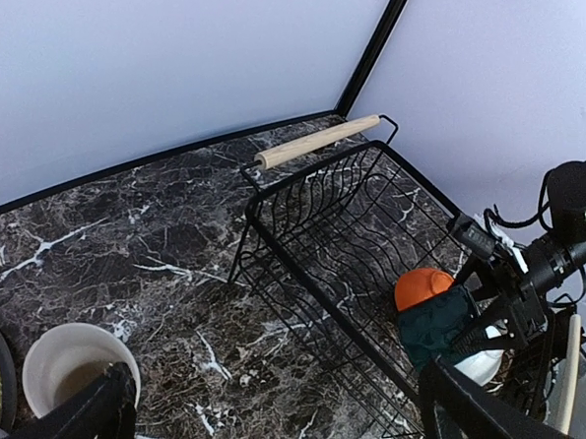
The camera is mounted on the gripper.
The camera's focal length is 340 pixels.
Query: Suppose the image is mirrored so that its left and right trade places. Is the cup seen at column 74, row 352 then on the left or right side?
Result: right
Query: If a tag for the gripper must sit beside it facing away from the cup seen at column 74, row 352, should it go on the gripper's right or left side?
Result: right
